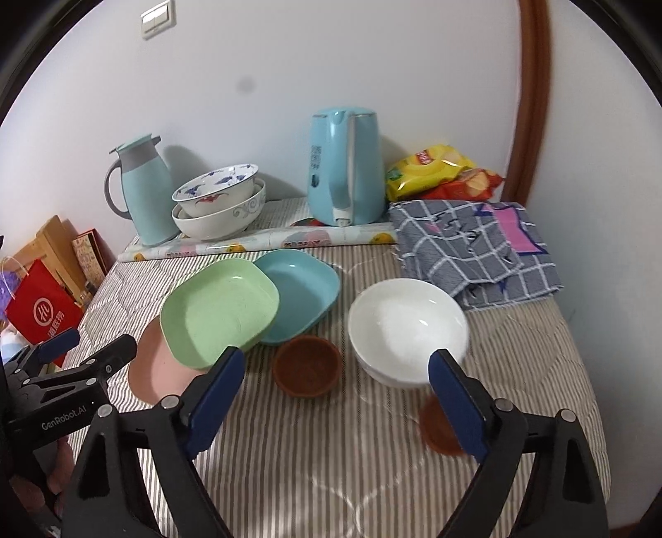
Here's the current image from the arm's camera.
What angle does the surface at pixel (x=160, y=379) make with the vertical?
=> 89 degrees
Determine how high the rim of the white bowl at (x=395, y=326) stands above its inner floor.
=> 4.5 cm
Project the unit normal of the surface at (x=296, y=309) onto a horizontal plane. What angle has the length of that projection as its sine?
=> 4 degrees
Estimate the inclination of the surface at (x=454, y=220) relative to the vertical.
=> 51 degrees
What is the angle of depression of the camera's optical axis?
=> 43 degrees
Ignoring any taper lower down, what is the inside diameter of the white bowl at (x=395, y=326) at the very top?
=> 11.3 cm
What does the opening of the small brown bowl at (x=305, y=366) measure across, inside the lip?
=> 6.2 cm
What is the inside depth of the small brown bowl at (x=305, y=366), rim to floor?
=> 2.1 cm
